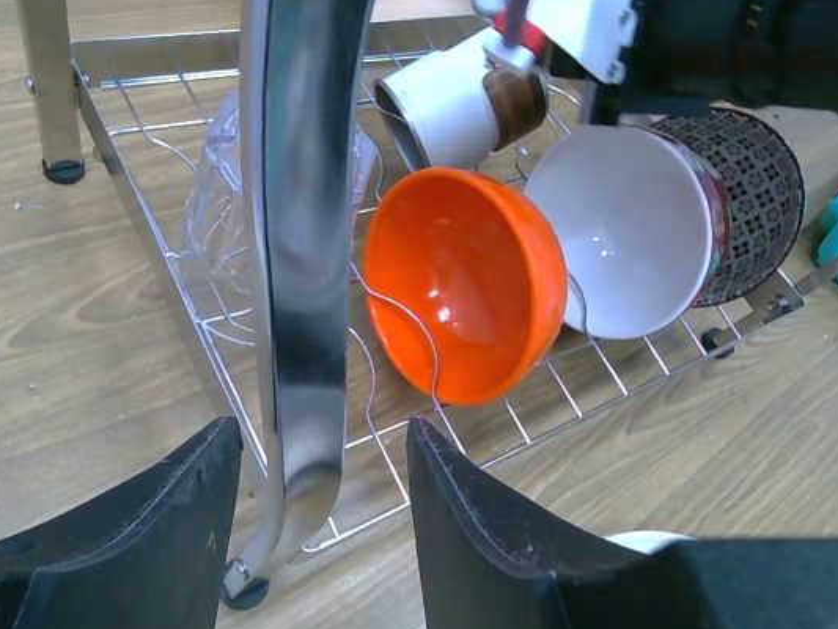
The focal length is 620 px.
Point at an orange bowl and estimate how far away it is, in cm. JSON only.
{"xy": [461, 249], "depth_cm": 31.4}
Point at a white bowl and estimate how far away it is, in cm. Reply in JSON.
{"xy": [621, 197], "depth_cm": 32.5}
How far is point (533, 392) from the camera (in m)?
0.388
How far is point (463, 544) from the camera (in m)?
0.080
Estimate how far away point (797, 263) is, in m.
0.533
